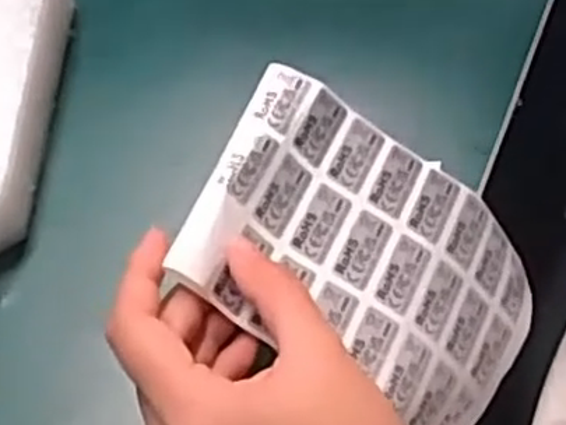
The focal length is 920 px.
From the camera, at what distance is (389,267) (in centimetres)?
35.5

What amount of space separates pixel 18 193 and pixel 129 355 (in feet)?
0.345

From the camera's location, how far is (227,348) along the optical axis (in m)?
0.330

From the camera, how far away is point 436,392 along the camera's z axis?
35.5cm

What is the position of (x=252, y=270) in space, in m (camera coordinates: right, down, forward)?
(-0.010, 0.020, 0.316)

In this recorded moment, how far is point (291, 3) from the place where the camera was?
0.469 meters

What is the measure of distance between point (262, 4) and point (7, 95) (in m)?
0.150

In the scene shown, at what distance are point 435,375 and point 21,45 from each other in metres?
0.211

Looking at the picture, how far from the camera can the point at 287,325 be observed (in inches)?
11.99

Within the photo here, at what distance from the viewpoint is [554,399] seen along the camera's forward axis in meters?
0.418

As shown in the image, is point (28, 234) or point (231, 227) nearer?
point (231, 227)

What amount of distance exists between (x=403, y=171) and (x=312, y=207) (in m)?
0.044

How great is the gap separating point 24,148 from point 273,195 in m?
0.099

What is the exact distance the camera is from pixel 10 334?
1.213ft

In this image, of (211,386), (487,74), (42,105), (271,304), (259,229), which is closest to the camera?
(211,386)

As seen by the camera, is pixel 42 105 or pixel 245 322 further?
pixel 42 105

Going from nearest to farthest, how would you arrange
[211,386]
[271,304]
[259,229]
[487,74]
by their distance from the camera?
[211,386] → [271,304] → [259,229] → [487,74]

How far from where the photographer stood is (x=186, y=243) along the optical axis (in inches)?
12.54

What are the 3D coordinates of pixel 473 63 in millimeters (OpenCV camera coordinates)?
(100, -78, 483)

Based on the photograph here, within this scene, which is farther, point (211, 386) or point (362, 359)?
point (362, 359)

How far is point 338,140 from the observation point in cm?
36.7

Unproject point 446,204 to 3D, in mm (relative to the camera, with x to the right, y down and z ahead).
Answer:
(67, -3, 375)

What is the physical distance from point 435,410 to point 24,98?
0.202 meters
